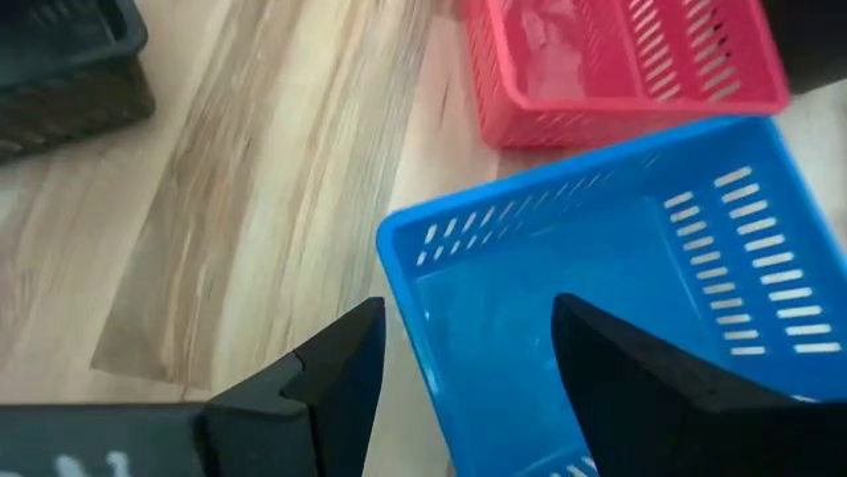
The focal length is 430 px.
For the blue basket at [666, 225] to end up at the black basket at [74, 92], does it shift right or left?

left

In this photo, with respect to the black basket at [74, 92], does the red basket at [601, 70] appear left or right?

right

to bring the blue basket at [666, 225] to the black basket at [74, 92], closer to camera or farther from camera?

closer

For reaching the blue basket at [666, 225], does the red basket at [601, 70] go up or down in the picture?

down

